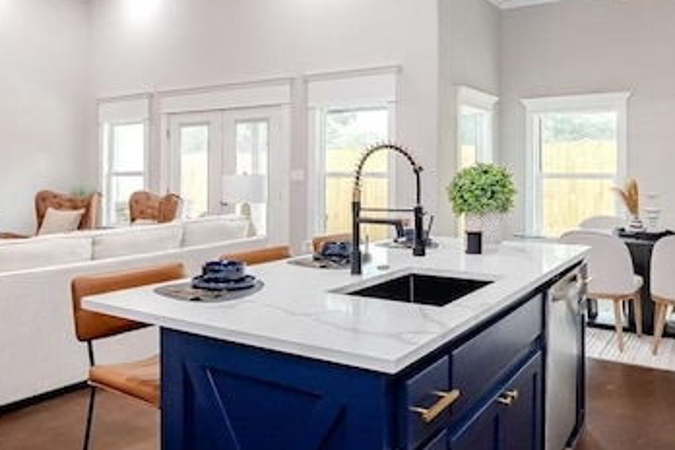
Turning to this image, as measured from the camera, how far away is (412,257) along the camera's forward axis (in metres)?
2.68

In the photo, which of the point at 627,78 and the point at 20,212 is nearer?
the point at 627,78

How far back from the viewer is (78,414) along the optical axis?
3.38 meters

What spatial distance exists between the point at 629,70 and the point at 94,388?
631 centimetres

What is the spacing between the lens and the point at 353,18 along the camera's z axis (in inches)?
237

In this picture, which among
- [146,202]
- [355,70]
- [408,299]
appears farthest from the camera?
[146,202]

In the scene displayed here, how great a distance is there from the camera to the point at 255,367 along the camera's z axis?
4.93 feet

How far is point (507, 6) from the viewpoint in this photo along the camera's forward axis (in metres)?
7.12

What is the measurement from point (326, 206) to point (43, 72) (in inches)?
182

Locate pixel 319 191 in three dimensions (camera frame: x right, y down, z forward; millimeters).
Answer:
(-201, -376, 6460)

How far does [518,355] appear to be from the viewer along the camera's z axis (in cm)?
209

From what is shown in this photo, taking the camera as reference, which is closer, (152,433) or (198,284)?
(198,284)

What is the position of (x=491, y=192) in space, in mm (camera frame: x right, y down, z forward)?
(723, -156, 2842)

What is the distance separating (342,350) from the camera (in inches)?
51.8

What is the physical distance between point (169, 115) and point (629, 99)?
5414mm

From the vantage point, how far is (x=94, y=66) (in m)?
8.48

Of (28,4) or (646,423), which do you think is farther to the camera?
(28,4)

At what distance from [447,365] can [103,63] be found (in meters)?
8.14

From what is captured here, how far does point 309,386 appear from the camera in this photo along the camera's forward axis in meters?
1.40

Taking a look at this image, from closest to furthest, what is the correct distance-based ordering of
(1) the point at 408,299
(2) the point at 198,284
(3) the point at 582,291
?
1. (2) the point at 198,284
2. (1) the point at 408,299
3. (3) the point at 582,291

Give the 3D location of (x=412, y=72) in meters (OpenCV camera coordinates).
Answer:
(0.71, -1.46, 5.69)

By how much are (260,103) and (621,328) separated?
4.23 metres

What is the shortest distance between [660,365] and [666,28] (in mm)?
3811
